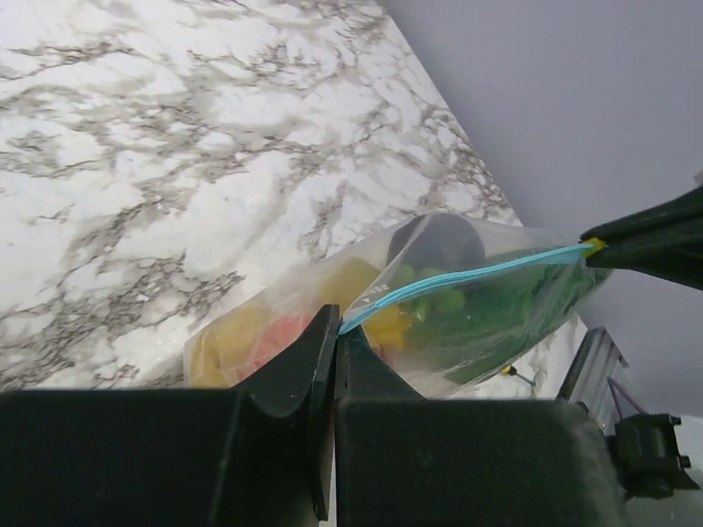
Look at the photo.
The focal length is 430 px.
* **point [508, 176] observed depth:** 0.80 meters
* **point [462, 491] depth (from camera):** 0.03 meters
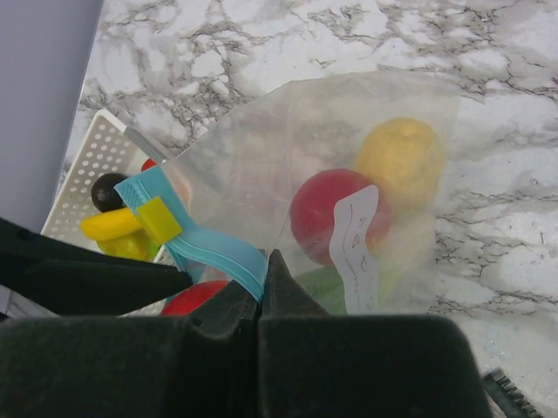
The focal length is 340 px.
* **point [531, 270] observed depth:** 0.31 meters
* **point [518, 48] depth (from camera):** 0.32 meters
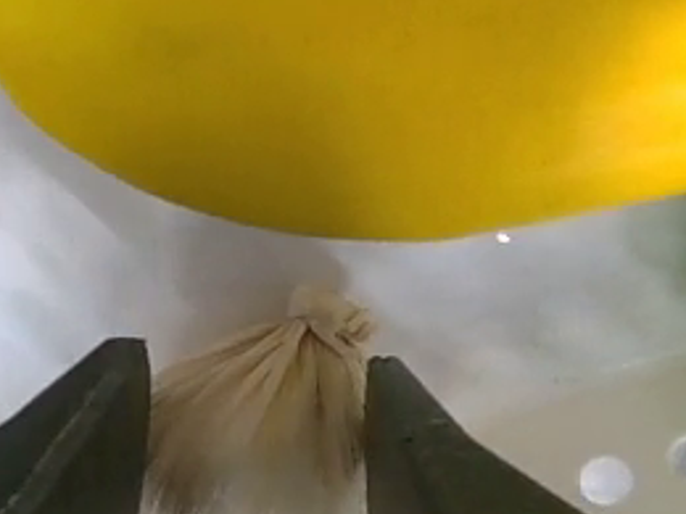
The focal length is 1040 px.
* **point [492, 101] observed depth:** 0.11 meters
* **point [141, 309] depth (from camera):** 0.17 meters
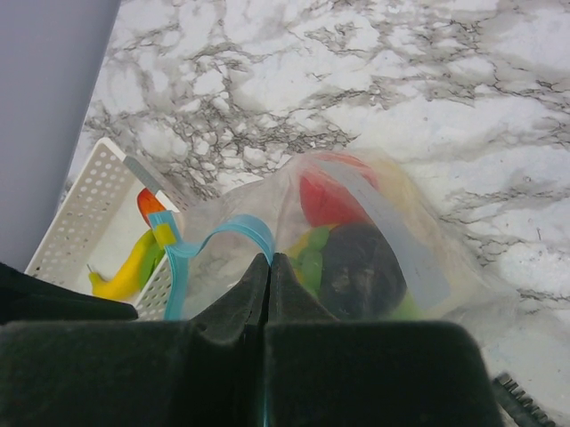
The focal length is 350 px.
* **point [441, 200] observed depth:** 0.36 meters
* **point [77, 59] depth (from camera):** 0.64 meters
